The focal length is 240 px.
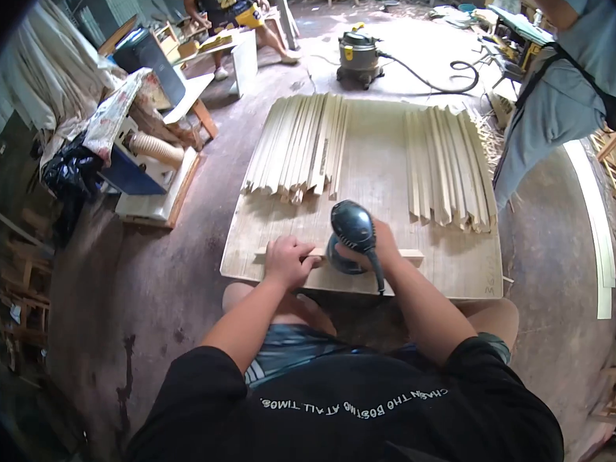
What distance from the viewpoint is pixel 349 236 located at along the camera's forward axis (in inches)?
16.65

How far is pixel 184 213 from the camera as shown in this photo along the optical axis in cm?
143.2

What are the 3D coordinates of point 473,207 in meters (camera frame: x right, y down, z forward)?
(0.397, -0.060, 0.483)

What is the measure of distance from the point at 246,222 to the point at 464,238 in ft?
1.915

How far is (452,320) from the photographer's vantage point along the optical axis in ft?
1.068

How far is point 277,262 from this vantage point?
1.699ft

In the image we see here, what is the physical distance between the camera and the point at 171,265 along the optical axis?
1281 mm

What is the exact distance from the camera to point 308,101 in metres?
0.725

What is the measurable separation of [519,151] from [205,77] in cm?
198.2

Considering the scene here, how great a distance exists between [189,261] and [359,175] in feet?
3.578

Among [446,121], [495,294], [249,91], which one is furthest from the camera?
[249,91]

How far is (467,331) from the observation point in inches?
12.53

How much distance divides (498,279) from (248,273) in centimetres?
64.5

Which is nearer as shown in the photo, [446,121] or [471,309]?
[471,309]

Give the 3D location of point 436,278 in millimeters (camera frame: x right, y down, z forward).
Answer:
(304, 112, 509)

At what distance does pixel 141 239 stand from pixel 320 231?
144.9 cm

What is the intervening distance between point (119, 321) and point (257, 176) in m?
1.588

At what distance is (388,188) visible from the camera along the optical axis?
2.005 ft

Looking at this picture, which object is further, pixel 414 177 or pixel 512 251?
pixel 512 251

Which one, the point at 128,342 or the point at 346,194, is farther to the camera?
the point at 128,342

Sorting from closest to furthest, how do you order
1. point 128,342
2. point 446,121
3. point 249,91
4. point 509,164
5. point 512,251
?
point 446,121 → point 509,164 → point 512,251 → point 128,342 → point 249,91

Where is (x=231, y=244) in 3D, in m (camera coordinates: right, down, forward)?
(-0.209, 0.037, 0.640)

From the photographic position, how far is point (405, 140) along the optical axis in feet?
2.156
